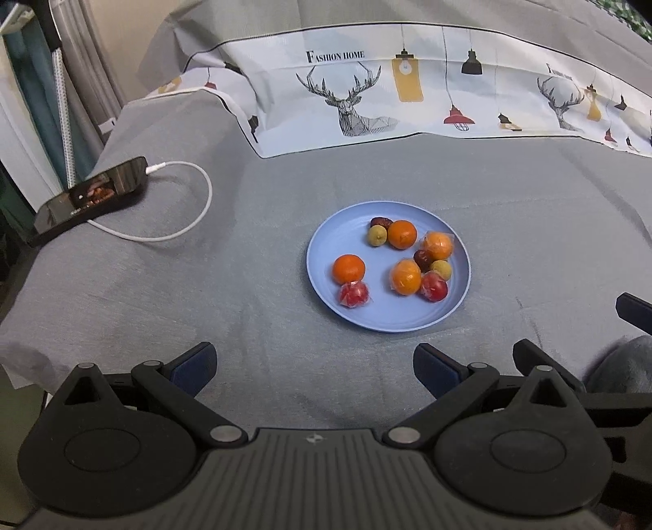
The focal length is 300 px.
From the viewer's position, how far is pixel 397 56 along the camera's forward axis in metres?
0.54

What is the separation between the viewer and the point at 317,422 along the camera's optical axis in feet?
0.89

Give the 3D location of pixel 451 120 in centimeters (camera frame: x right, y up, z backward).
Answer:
(30.3, 34.3, -57.7)

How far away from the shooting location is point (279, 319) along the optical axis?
1.110ft

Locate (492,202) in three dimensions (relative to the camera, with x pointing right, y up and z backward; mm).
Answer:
(286, 114, -428)

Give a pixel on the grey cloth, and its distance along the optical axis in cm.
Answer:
(285, 367), 30.5 cm

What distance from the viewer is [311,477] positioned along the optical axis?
48 millimetres

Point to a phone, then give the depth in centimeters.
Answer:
[89, 195], 25.0 centimeters

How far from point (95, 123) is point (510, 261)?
1.03 meters

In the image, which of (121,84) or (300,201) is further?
(121,84)

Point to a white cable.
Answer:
(195, 222)

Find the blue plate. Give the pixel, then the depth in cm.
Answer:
[379,318], 33.0 cm

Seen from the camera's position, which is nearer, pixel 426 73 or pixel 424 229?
pixel 424 229

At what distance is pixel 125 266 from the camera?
0.753ft

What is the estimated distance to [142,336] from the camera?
214 millimetres

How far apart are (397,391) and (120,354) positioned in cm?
25.8

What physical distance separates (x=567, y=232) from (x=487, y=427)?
0.50 m

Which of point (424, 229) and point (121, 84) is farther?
point (121, 84)

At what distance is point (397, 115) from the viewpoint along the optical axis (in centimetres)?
58.2

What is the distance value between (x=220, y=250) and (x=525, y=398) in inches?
13.43

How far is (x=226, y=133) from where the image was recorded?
435 mm
